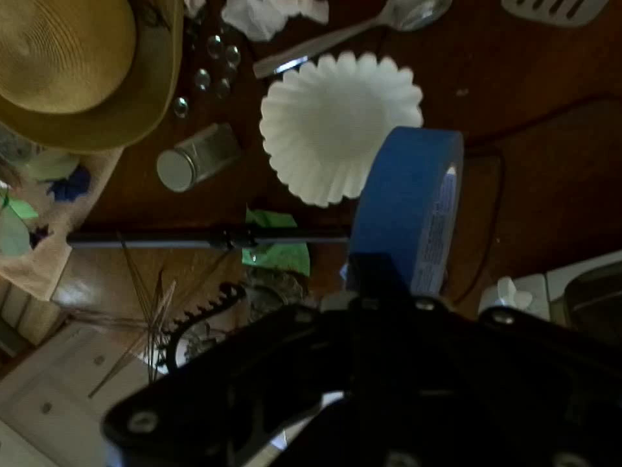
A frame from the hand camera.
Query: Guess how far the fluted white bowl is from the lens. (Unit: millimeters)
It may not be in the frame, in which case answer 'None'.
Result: 504
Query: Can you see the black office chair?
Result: nope
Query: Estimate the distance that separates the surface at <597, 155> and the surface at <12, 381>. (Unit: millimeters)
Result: 1721
